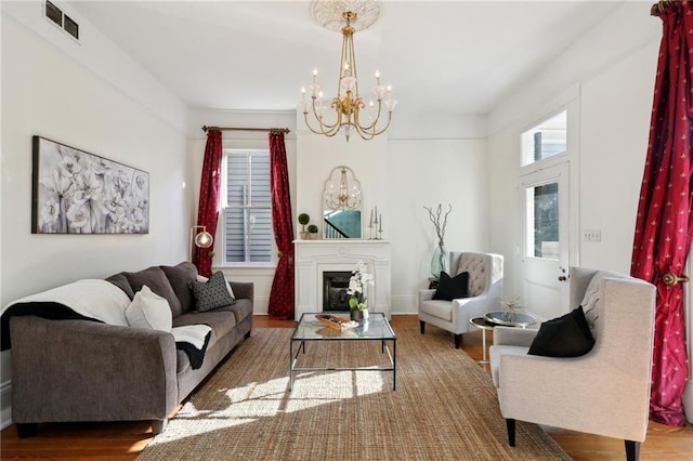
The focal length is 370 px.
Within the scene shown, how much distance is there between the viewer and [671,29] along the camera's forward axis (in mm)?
2439

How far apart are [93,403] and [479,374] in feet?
9.42

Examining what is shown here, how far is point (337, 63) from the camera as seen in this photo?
13.2 ft

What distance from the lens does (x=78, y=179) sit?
10.1ft

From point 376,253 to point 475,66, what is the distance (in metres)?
2.63

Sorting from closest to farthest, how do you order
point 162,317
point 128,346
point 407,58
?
point 128,346 → point 162,317 → point 407,58

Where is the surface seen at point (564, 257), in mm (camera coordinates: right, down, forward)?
(2228, 271, 3828)

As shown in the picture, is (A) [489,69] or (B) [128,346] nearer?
(B) [128,346]

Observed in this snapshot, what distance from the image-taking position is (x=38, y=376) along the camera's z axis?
224cm

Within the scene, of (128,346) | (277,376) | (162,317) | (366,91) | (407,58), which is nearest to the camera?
(128,346)

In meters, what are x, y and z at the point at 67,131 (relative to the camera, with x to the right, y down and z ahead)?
(-2.24, -0.80, 3.01)

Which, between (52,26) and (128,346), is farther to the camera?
(52,26)

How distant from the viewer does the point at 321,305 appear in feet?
17.2

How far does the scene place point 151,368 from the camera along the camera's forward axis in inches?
89.4

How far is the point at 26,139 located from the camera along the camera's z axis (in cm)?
261

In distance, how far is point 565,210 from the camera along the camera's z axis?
12.5 feet

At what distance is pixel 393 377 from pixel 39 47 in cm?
363

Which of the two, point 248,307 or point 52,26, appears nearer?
point 52,26

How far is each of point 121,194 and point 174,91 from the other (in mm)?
1881

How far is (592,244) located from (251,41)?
3658mm

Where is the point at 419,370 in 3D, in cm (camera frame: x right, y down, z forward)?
(66, 126, 337)

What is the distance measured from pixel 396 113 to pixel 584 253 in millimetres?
3262

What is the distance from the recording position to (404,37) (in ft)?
11.4
